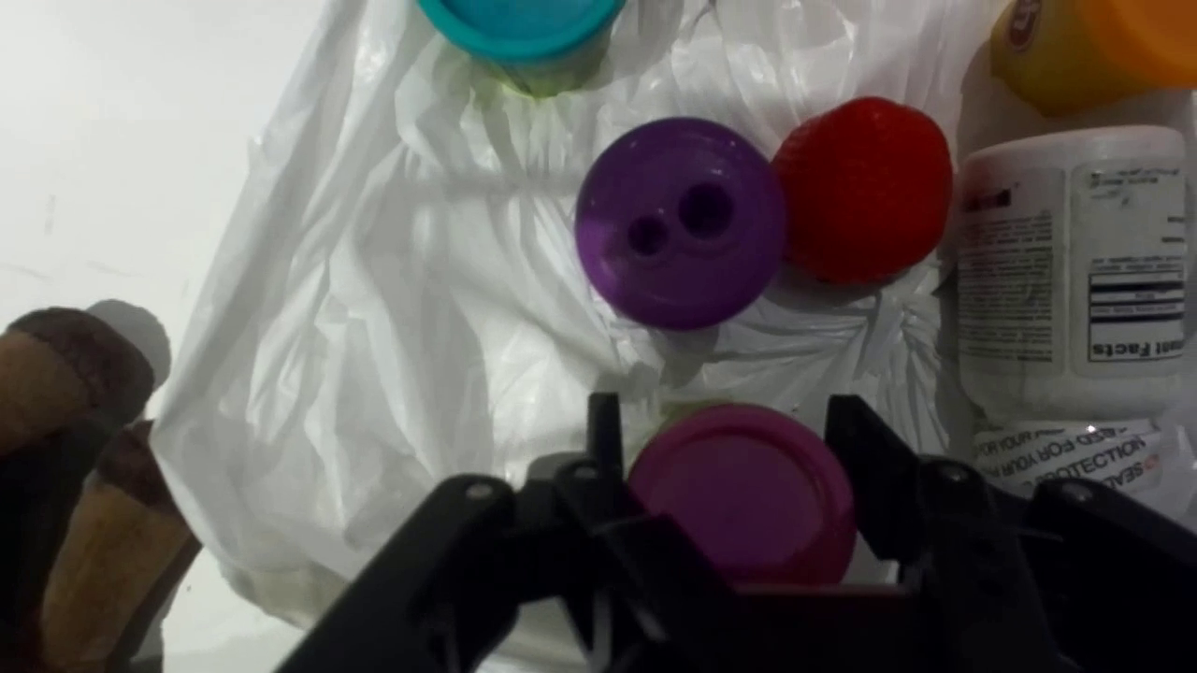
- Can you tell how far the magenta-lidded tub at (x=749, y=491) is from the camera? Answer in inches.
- about 5.6 in
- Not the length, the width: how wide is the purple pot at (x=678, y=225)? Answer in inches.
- about 1.7 in
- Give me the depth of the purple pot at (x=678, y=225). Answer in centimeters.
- about 14.1 cm
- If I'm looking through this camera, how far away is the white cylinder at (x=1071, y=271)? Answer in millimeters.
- about 153 mm
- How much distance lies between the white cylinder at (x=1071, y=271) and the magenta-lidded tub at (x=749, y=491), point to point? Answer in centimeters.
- about 8.8 cm
